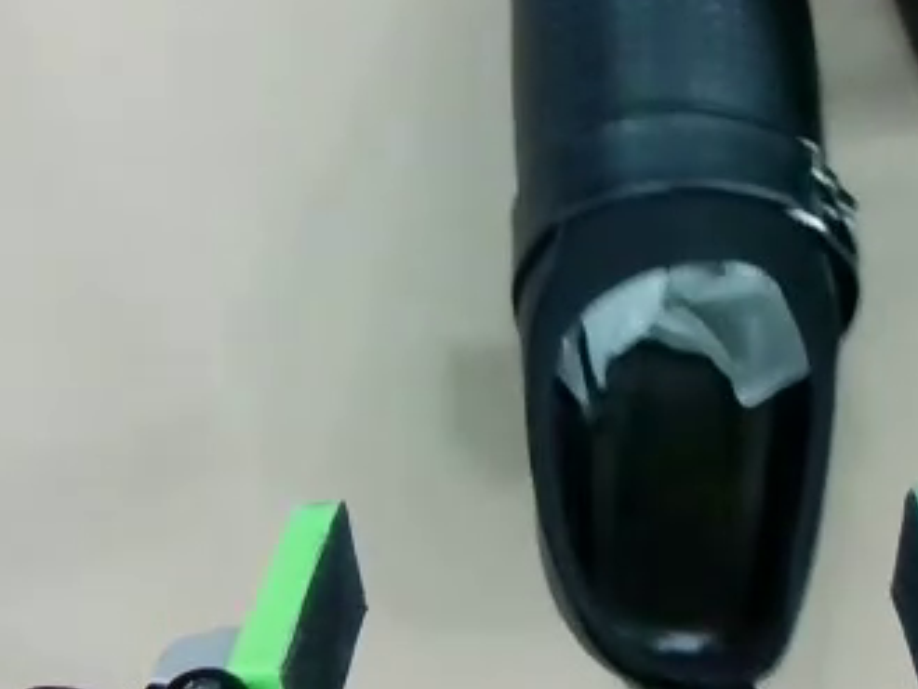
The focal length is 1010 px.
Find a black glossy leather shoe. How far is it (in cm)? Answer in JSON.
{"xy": [685, 224], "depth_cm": 20.6}
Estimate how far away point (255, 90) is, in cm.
29.5
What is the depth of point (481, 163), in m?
0.299
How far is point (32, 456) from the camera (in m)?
0.294
